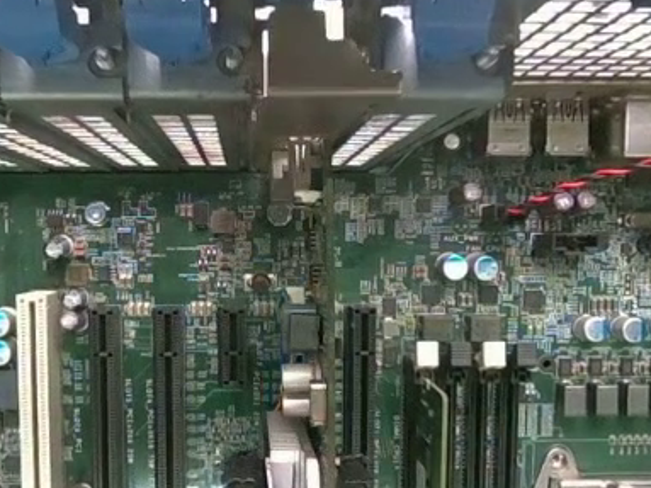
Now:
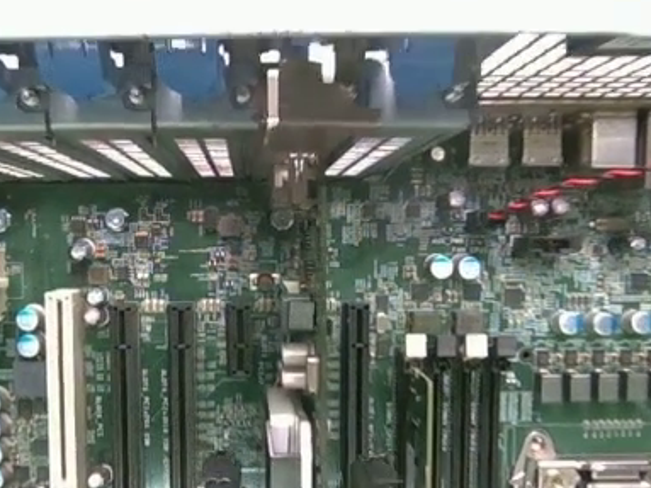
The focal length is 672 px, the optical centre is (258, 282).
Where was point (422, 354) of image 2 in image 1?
[434, 363]
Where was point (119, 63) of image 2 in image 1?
[83, 20]
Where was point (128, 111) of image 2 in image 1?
[94, 78]
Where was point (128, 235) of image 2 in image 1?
[109, 231]
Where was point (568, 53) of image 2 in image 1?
[629, 9]
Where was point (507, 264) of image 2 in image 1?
[526, 264]
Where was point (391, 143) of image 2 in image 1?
[407, 123]
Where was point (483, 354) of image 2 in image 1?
[501, 363]
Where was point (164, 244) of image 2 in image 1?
[149, 241]
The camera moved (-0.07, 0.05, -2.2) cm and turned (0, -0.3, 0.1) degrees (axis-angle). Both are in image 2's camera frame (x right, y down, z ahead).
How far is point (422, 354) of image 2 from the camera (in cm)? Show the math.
Match in image 1: (434, 363)
Lens distortion: small
Corrected for the turn = (434, 363) rotated by (0, 0.3, -0.1) degrees = (438, 363)
Disparity in x = 438 - 422 = 16 px
Pixels from centre = 438 - 258 = 180 px
Depth = (focal length × move right - pixels from centre × move ahead) / disparity = (672 × (-0.07) - 180 × (-2.2)) / 16 = (-47.04 - (-396)) / 16 = 348.96 / 16 = 21.8 cm
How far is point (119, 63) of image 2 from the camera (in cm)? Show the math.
Match in image 1: (83, 20)
Lens distortion: small
Corrected for the turn = (83, 20) rotated by (0, 0.3, -0.1) degrees = (86, 21)
Disparity in y = 21 - 63 = -42 px
Pixels from centre = 21 - 282 = -261 px
Depth = (focal length × move down - pixels from centre × move ahead) / disparity = (672 × 0.05 - (-261) × (-2.2)) / (-42) = (33.6 - 574.2) / (-42) = -540.6 / (-42) = 12.9 cm
